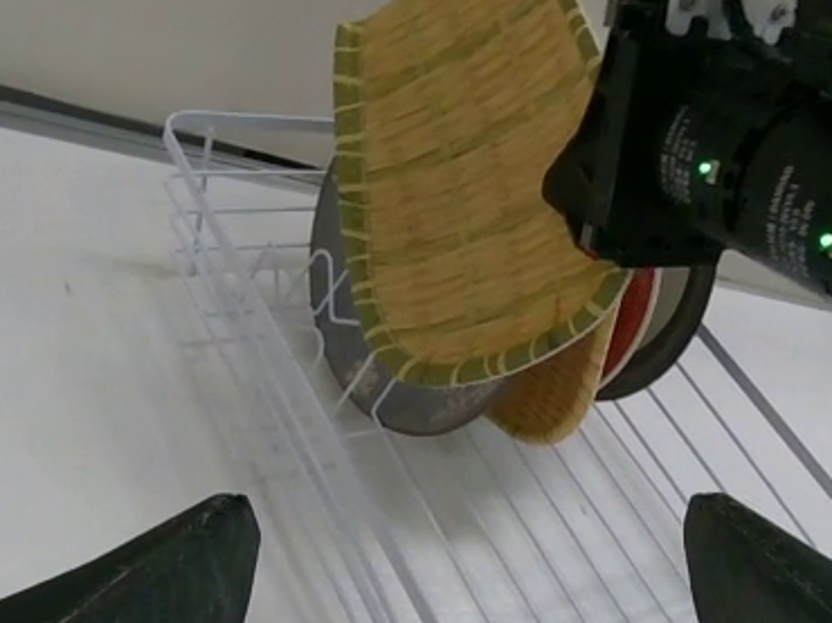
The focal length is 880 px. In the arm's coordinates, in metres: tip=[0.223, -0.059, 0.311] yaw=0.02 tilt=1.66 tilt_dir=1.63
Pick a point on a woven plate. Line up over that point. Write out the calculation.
Woven plate: pixel (462, 86)
Where the gripper would land: below the picture
Error right in the picture ≈ 0.017 m
Error up in the picture ≈ 0.320 m
Picture right, in the arm's axes = (cos(yaw), sin(yaw)) = (cos(0.02), sin(0.02)) = (1.000, 0.020)
Picture up, in the arm's axes = (-sin(yaw), cos(yaw)) = (-0.020, 1.000)
Move = error right × picture right + error up × picture up = 0.017 × (1.000, 0.020) + 0.320 × (-0.020, 1.000) = (0.011, 0.320) m
Target = tip + move = (0.223, -0.059) + (0.011, 0.320) = (0.234, 0.261) m
Length of the move = √(0.011² + 0.320²) = 0.320 m
Lined up before moving (within 0.02 m)? 0.320 ≥ 0.02, so no
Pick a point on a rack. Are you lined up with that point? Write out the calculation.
Rack: pixel (507, 579)
Where the gripper would land: below the picture
Error right in the picture ≈ 0.143 m
Error up in the picture ≈ 0.216 m
Picture right, in the arm's axes = (cos(yaw), sin(yaw)) = (cos(0.02), sin(0.02)) = (1.000, 0.020)
Picture up, in the arm's axes = (-sin(yaw), cos(yaw)) = (-0.020, 1.000)
Move = error right × picture right + error up × picture up = 0.143 × (1.000, 0.020) + 0.216 × (-0.020, 1.000) = (0.139, 0.219) m
Target = tip + move = (0.223, -0.059) + (0.139, 0.219) = (0.362, 0.160) m
Length of the move = √(0.139² + 0.219²) = 0.259 m
Lined up (within 0.02 m)? 0.259 ≥ 0.02, so no
